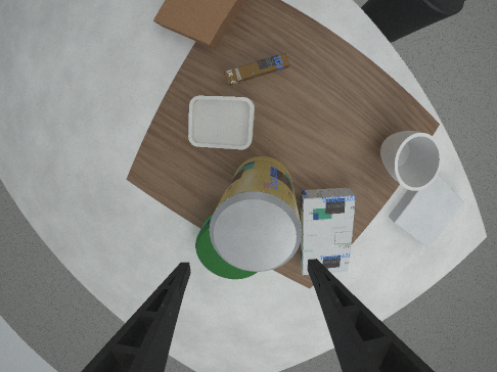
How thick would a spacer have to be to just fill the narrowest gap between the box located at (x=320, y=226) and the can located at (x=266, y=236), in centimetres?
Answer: around 1 centimeter
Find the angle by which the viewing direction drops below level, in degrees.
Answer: around 71 deg
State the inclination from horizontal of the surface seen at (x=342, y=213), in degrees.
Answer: around 0 deg
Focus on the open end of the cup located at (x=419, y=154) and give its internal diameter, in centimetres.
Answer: around 5 centimeters
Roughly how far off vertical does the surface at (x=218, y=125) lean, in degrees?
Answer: around 90 deg
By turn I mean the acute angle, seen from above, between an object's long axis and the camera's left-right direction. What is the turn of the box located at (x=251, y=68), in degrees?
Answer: around 18 deg
